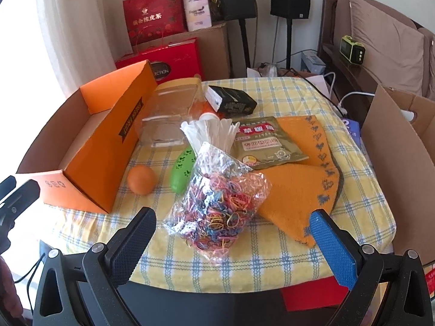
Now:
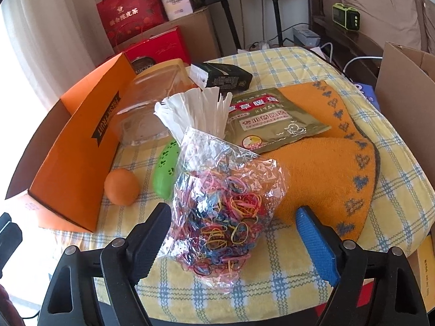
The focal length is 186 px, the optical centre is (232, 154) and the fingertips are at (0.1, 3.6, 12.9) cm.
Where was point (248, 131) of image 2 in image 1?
[247, 151]
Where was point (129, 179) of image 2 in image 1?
[148, 174]
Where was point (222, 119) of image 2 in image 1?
[230, 141]
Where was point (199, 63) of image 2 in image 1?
[215, 86]
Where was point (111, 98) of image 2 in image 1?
[135, 103]
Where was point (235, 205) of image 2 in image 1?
[232, 200]
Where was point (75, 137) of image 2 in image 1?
[106, 133]
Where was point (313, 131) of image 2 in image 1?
[295, 159]
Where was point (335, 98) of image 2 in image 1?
[320, 133]
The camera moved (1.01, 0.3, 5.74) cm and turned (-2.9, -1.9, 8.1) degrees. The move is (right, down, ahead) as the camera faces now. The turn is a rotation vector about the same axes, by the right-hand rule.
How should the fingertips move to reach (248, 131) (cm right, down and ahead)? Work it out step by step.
In image 1: (247, 151)
Lens distortion: small
Without the rotation = (247, 151) rotated by (2.9, 1.9, -8.1) degrees = (252, 139)
Parallax in y = 139 − 131 = 8 px, too small to triangulate
Estimated depth ≈ 16.8 cm
Right of the camera = (x − centre x) × depth / focal length = (248 − 232) × 16.8 / 186 = 1.4 cm
Down from the camera = (y − centre y) × depth / focal length = (131 − 154) × 16.8 / 186 = -2.1 cm
Offset = (right, down, depth) − fingertips = (1.4, -2.1, 16.8) − (0.1, 3.6, 12.9) = (1.3, -5.7, 3.9) cm
Between the fingers? no
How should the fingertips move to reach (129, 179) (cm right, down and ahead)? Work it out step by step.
In image 1: (148, 174)
Lens distortion: too large to triangulate
Estimated depth ≈ 16.2 cm
Right of the camera ≈ -10.1 cm
Down from the camera ≈ 2.4 cm
Offset = (right, down, depth) − fingertips = (-10.1, 2.4, 16.2) − (0.1, 3.6, 12.9) = (-10.2, -1.2, 3.3) cm
Between the fingers? no
